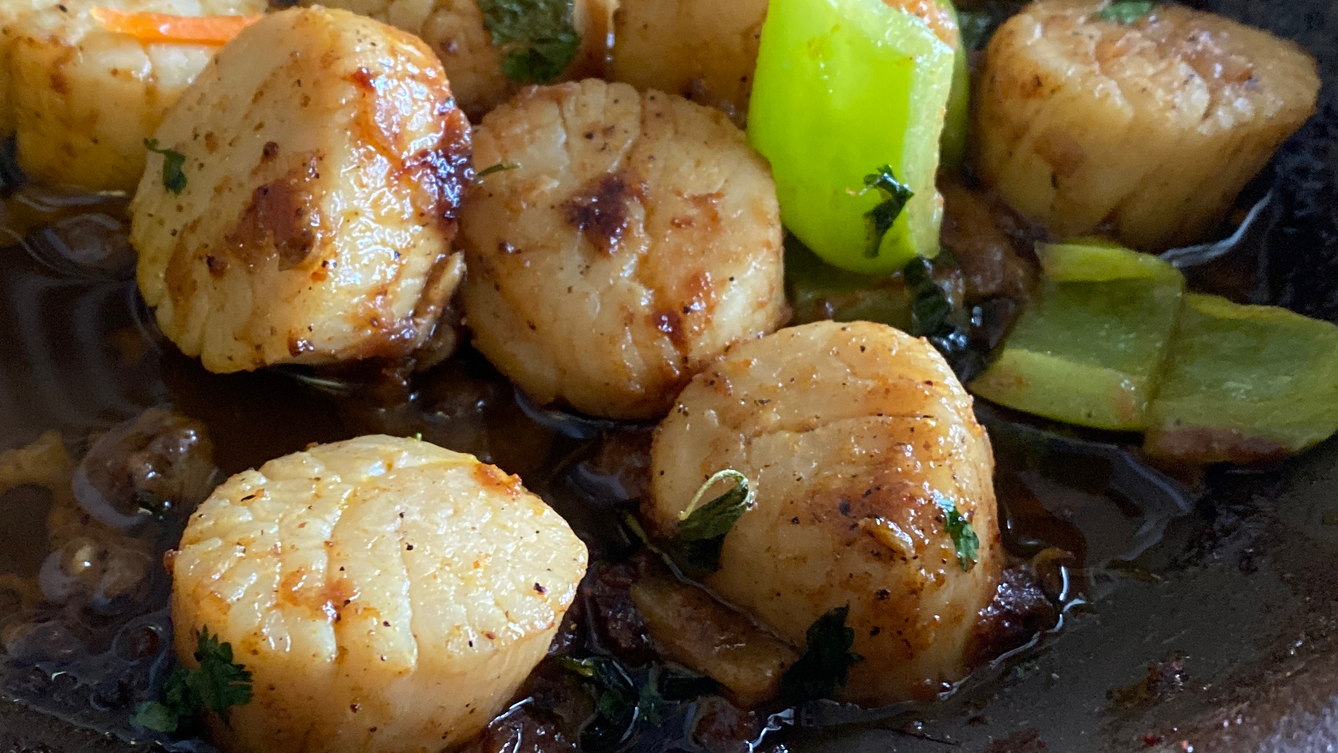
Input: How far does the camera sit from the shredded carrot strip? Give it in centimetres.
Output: About 26.6 centimetres
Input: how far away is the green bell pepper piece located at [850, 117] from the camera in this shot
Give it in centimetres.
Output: About 24.9 centimetres
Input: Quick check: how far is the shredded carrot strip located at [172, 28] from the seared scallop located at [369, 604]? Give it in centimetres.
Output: About 7.8 centimetres
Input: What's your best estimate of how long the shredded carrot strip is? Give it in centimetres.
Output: About 1.7 centimetres
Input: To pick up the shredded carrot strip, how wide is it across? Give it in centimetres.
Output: About 0.3 centimetres
